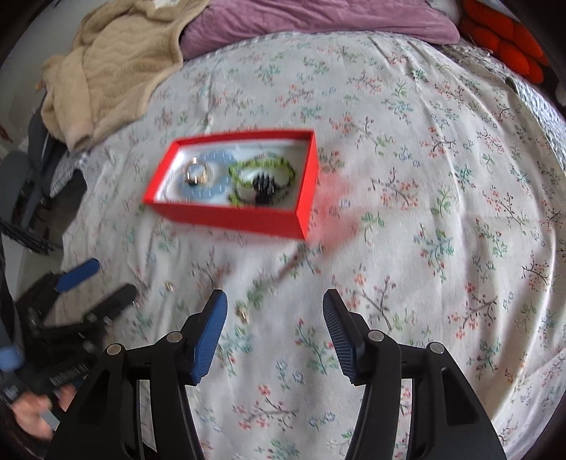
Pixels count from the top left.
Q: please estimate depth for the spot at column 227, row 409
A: 16.0 centimetres
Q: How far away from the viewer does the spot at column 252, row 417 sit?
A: 15.3 centimetres
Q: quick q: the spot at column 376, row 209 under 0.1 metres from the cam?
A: no
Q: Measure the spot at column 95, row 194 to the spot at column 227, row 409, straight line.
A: 55.2 centimetres
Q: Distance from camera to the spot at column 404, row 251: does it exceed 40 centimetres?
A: no
